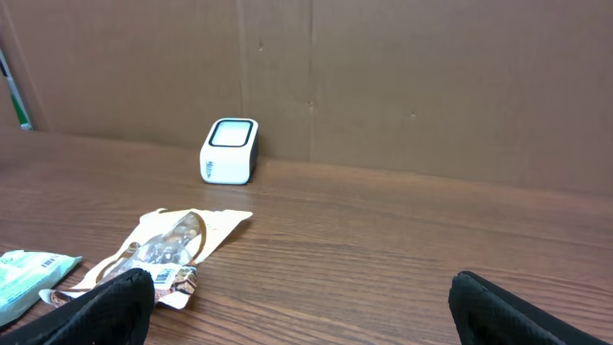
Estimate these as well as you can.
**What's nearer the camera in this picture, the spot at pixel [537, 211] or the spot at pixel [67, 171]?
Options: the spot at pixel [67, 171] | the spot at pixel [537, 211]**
the spot at pixel [537, 211]

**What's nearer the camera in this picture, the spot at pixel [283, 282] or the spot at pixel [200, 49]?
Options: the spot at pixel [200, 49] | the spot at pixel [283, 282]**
the spot at pixel [283, 282]

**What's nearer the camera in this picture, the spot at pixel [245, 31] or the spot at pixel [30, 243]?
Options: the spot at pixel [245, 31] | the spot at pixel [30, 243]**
the spot at pixel [30, 243]

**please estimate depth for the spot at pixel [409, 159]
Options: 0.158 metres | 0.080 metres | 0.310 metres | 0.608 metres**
0.608 metres

